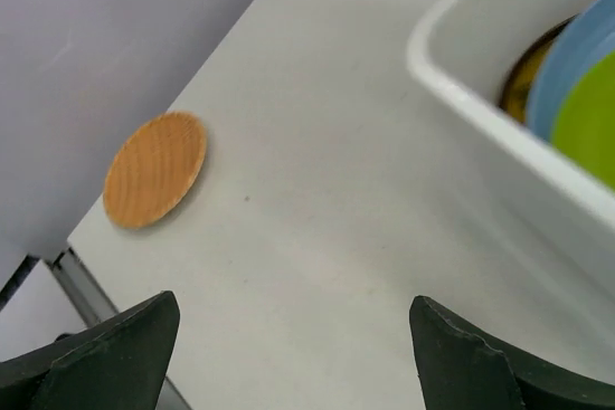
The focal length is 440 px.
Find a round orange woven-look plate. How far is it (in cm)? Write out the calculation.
Position in the image: (155, 168)
Opposite edges: (113, 220), (196, 117)
Apparent span = √((196 - 113)² + (220 - 117)²) = 132 px
True span ≈ 17.7 cm
Distance from the camera = focal length · true span / apparent span = 440 · 17.7 / 132 = 59.0 cm
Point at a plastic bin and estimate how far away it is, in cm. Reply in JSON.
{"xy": [599, 251], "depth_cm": 23.9}
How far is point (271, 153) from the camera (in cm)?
52.3
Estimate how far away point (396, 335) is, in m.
0.376
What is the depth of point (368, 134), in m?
0.468
